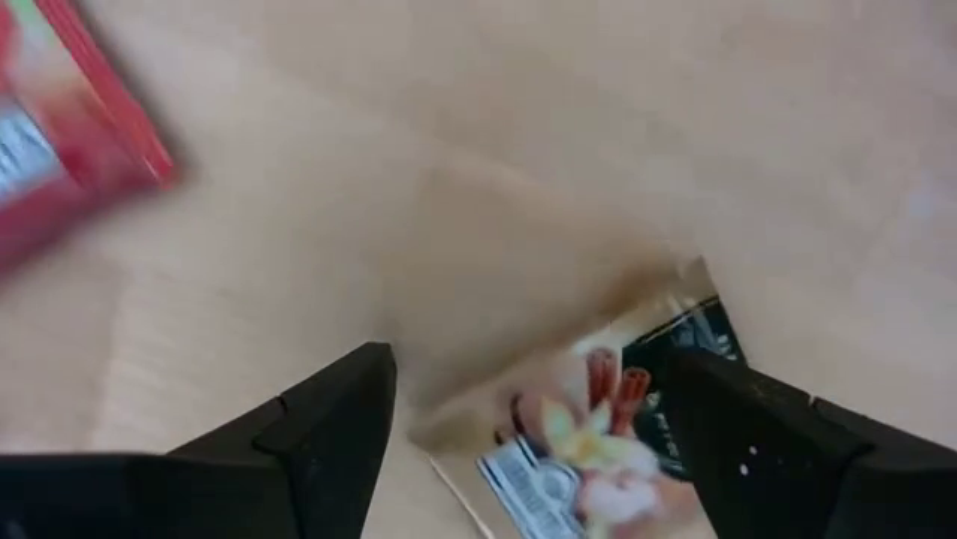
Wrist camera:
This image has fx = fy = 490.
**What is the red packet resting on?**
A light wooden-looking surface

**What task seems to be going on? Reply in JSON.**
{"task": "picking up a packet with a gripper"}

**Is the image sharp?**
No, the image is rather soft and blurry.

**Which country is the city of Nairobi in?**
Nairobi is in Kenya.

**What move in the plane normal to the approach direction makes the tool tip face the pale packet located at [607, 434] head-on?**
2.0 centimetres right, 2.2 centimetres down

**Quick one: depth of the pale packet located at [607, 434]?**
11.6 centimetres

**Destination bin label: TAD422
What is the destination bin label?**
The destination bin label is TAD422.

